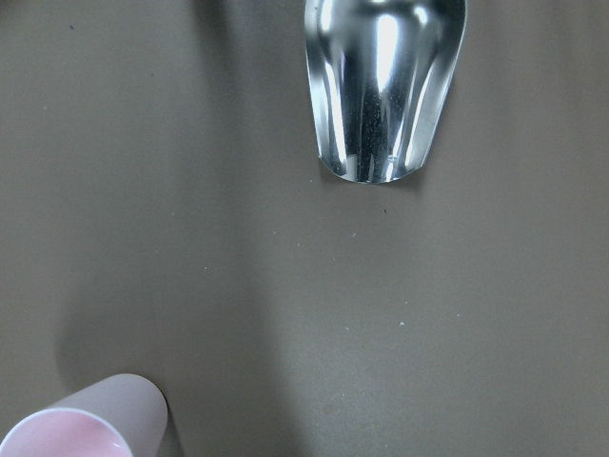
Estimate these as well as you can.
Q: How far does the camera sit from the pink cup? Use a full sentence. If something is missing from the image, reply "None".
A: The photo places the pink cup at a depth of 29.5 cm.
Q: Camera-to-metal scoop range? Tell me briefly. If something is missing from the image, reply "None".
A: The depth at the metal scoop is 27.2 cm.
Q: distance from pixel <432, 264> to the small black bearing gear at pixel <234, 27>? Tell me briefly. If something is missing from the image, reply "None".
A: None
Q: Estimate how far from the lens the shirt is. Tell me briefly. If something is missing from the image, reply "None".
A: None
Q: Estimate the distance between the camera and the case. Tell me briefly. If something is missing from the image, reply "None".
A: None
